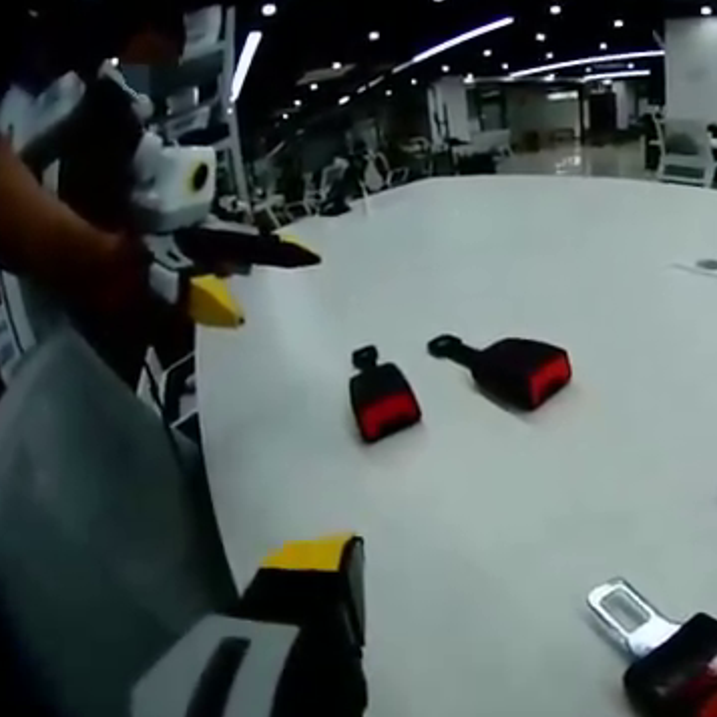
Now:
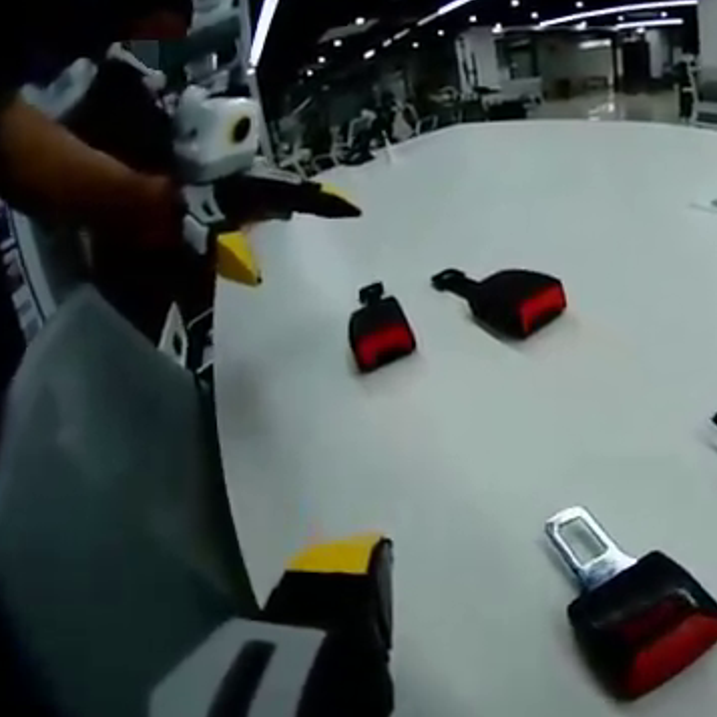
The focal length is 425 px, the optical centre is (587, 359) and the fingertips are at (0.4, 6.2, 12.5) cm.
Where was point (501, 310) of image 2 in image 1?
[506, 380]
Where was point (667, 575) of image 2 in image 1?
[715, 634]
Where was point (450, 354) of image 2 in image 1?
[456, 424]
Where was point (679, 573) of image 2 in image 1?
out of view
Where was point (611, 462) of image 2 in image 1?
[637, 532]
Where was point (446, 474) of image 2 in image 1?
[471, 550]
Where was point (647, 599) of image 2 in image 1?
[701, 659]
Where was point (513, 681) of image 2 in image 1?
out of view
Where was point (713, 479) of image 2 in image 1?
out of view
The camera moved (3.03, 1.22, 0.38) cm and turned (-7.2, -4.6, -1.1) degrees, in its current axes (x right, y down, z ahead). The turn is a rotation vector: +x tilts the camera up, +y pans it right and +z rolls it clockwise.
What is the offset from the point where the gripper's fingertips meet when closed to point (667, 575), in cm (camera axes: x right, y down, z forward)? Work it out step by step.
In image 1: (715, 634)
Lens distortion: too large to triangulate
Depth ~ 13.9 cm
Right of the camera ~ 2.9 cm
Down from the camera ~ 7.9 cm
From the fingertips = (right, down, depth) - fingertips = (2.9, 7.9, 13.9) - (0.4, 6.2, 12.5) = (2.5, 1.7, 1.4) cm
Between the fingers? maybe
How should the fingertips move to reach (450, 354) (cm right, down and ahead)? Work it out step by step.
In image 1: (456, 424)
Lens distortion: small
Without the rotation = (456, 424) rotated by (7.2, 4.6, 1.1) degrees = (493, 367)
Shift in x = 493 - 450 = 43 px
Pixels from centre = 493 - 587 = -94 px
Depth = (focal length * move right - pixels from centre * move ahead) / shift = (425 * 3.03 - (-94) * 0.38) / 43 = (1287.75 - (-35.72)) / 43 = 1323.47 / 43 = 30.8 cm
Right of the camera ~ -10.3 cm
Down from the camera ~ -0.4 cm
From the fingertips = (right, down, depth) - fingertips = (-10.3, -0.4, 30.8) - (0.4, 6.2, 12.5) = (-10.7, -6.6, 18.3) cm
Between the fingers? no
